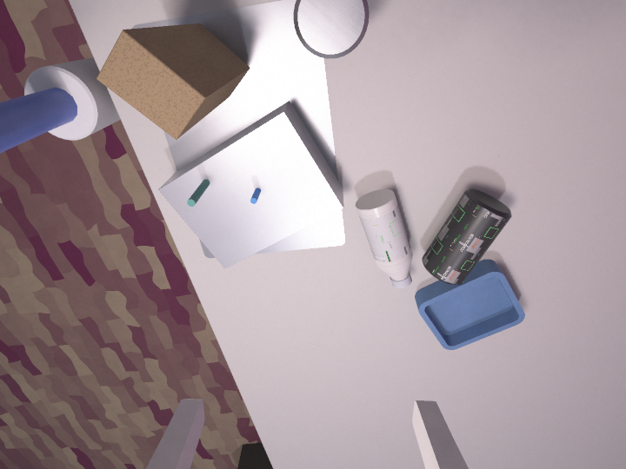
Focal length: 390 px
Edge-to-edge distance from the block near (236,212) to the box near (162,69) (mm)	42 millimetres
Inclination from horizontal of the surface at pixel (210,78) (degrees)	90 deg
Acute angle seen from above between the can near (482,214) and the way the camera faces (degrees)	17 deg
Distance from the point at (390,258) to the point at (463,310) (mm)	190 millimetres
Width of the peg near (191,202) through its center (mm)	9 millimetres
